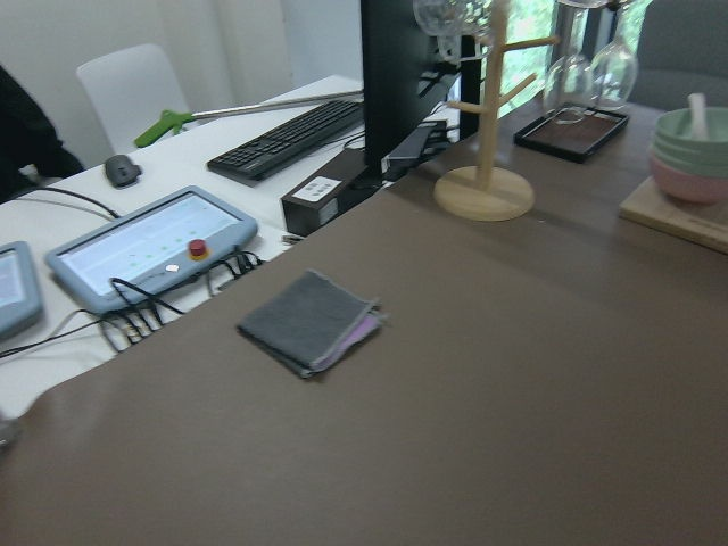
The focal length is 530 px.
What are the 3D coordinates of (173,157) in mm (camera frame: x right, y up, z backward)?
(-434, 269, -1201)

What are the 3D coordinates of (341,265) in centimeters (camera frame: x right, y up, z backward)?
(-3.0, 1.4, -70.0)

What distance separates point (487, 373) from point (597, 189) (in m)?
0.47

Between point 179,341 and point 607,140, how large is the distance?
85.4cm

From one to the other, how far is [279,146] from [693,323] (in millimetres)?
891

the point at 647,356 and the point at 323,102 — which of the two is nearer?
the point at 647,356

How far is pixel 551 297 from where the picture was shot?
64.2 cm

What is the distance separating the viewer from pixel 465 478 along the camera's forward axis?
1.479 ft

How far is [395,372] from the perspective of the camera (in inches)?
21.59

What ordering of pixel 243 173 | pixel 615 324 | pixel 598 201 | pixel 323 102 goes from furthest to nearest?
pixel 323 102 > pixel 243 173 > pixel 598 201 > pixel 615 324

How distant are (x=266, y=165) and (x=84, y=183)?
0.38 metres

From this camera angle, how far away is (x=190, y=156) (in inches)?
47.43

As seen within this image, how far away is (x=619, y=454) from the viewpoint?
0.47 meters

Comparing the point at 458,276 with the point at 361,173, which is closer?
the point at 458,276

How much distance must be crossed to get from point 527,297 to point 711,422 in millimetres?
226

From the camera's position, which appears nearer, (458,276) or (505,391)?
(505,391)

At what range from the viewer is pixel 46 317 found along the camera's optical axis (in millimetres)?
744

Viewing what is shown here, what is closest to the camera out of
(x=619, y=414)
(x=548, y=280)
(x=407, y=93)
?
(x=619, y=414)

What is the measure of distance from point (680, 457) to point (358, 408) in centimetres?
28.9

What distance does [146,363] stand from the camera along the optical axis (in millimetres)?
560

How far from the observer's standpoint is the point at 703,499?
0.43 metres

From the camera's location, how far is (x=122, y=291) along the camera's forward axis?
0.74m

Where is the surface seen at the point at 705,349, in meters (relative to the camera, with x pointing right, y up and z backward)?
(0.367, -0.079, -0.568)
